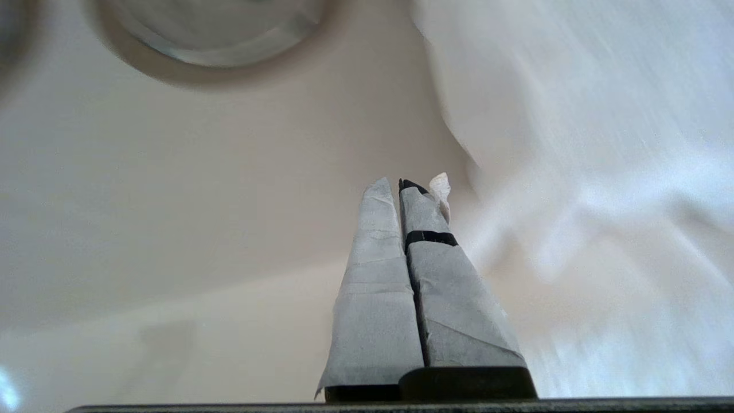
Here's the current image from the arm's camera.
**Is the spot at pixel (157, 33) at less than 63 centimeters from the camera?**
Yes.

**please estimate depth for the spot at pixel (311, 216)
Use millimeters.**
About 378 millimeters.

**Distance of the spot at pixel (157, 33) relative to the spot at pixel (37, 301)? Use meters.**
About 0.306 meters.

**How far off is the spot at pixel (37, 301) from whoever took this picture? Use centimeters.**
About 34.2 centimeters.

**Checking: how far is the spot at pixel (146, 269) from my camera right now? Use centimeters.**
About 35.9 centimeters.

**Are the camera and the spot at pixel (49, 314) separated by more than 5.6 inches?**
Yes.

